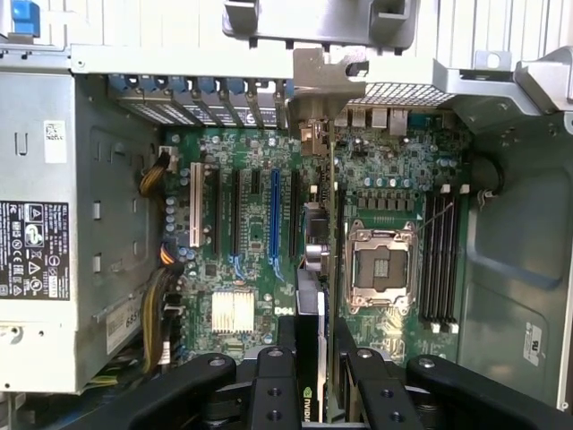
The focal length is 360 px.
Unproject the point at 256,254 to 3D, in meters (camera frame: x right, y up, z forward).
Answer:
(-0.032, -0.038, 0.376)

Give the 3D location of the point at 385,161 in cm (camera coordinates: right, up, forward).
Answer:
(10.3, 6.0, 36.9)

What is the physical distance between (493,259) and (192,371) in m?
0.330

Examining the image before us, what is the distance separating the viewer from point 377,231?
37.1 cm

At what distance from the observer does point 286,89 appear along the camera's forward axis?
9.84 inches

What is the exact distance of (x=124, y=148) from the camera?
0.292m

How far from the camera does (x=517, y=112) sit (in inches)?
9.67

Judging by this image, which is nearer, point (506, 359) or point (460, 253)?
point (506, 359)

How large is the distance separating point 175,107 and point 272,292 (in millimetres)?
208

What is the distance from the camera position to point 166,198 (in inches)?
14.45

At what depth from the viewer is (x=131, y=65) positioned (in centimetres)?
21.4

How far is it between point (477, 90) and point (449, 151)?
5.71 inches

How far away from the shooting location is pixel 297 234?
1.220 feet

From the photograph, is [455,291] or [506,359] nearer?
[506,359]

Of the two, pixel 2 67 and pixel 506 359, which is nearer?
pixel 2 67

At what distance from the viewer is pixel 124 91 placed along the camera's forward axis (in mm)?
254

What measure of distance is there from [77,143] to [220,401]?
0.198 metres
